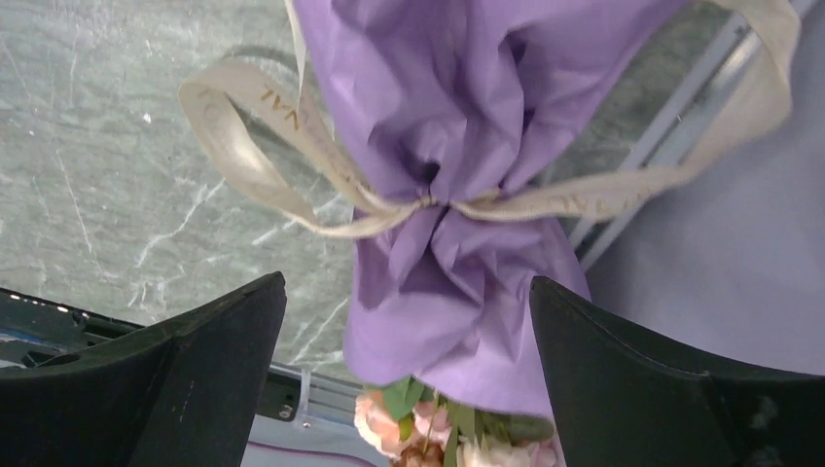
Looking at the image, the purple paper near (468,82) is positioned relative to the cream ribbon near (596,197) in this vertical direction: up.
Relative to the gripper, the purple paper near (468,82) is on the right.
The horizontal direction the cream ribbon near (596,197) must move in the image to reach the purple paper near (468,82) is left.
